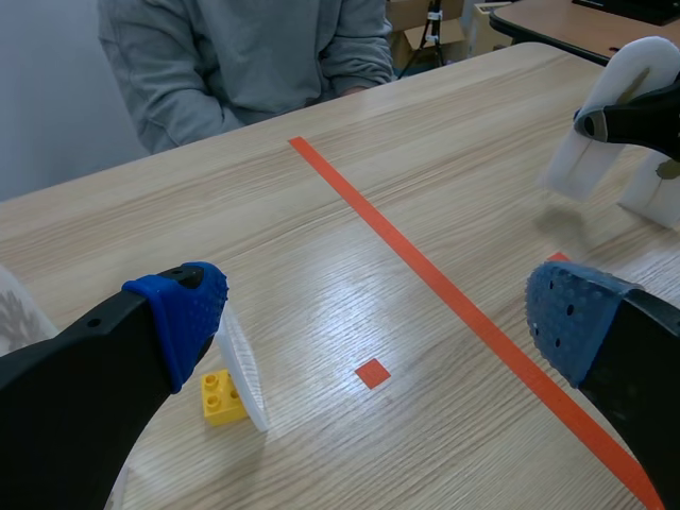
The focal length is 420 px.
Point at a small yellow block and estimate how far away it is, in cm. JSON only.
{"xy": [223, 406], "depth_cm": 28.3}
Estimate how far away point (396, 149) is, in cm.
52.1
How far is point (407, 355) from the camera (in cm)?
32.9
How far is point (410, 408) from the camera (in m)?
0.300
